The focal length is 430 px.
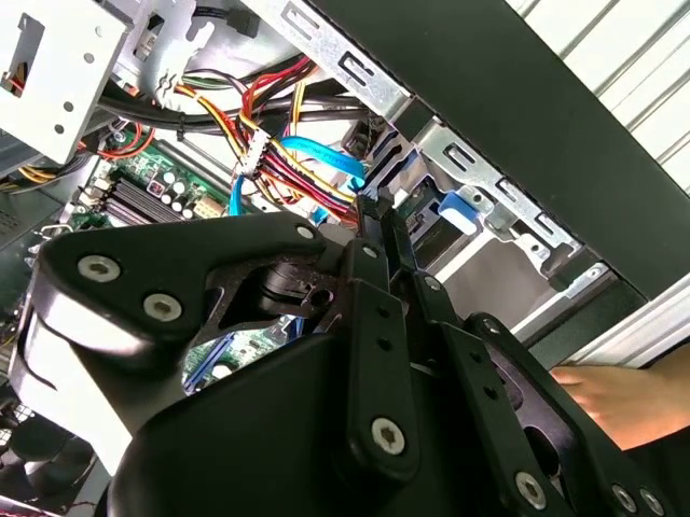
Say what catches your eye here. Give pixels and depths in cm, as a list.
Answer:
- broad black housing (163,269): 7.8 cm

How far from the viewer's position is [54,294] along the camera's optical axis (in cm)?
6.5

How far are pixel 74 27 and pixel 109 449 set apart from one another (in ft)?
0.46

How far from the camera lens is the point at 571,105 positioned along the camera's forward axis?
0.460 feet

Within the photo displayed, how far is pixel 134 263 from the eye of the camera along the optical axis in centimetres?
7.6

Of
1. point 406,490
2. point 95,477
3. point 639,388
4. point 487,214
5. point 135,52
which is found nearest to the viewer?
point 406,490

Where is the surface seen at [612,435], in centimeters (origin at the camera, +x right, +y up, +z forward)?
(25.4, -16.9, 39.8)

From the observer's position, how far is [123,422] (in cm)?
6.4

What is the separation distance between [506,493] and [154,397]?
57 millimetres

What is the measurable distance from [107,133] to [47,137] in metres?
0.15

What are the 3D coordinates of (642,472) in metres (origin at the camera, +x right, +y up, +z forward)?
(0.063, -0.046, 0.090)

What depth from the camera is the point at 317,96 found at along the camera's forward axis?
23.5 centimetres

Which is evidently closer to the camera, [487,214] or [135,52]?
[487,214]

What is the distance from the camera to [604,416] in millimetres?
399

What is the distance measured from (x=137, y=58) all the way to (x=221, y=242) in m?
0.20

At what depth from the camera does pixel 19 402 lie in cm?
35.2

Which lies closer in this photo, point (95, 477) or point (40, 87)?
point (40, 87)

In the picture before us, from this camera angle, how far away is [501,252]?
27.0 centimetres
